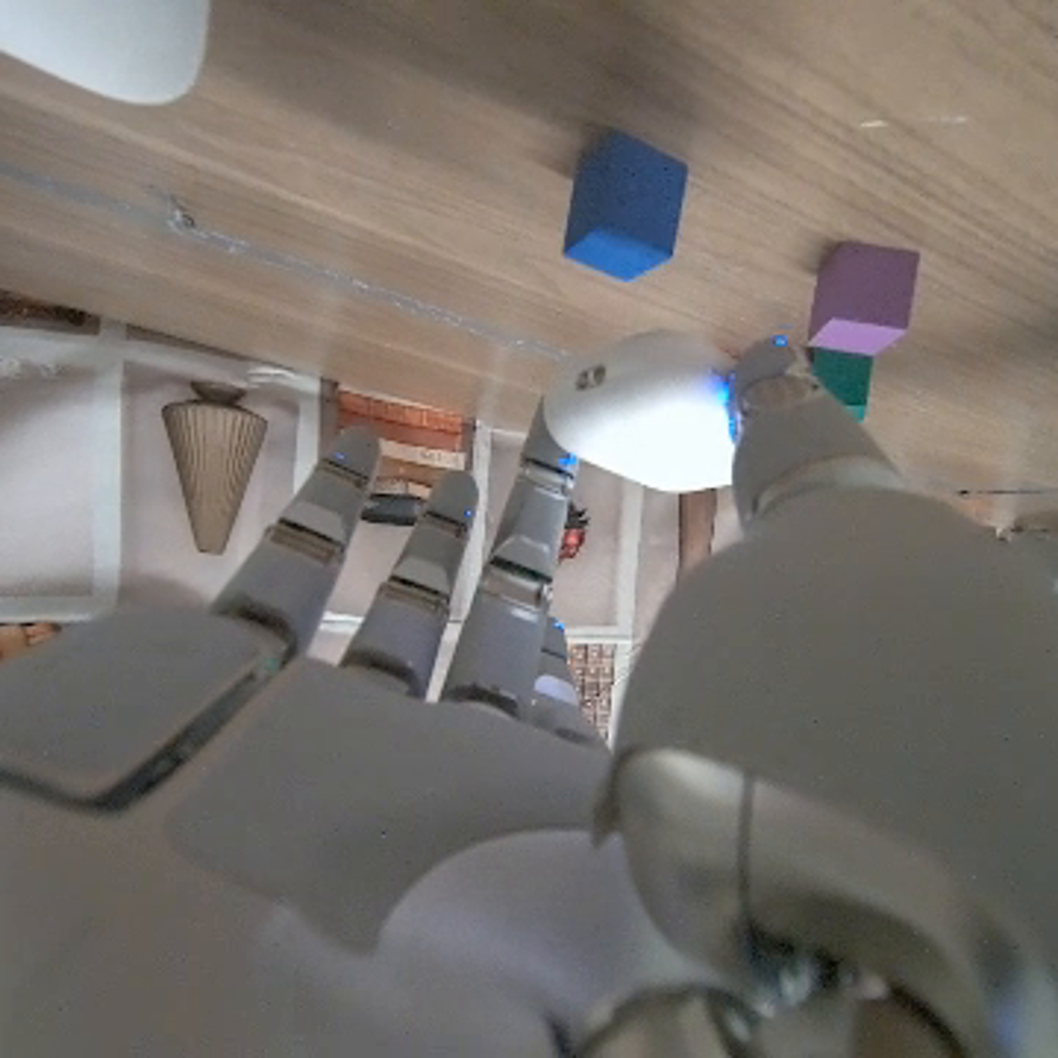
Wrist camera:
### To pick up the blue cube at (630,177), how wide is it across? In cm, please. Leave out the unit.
3.1

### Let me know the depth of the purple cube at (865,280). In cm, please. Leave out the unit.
21.8

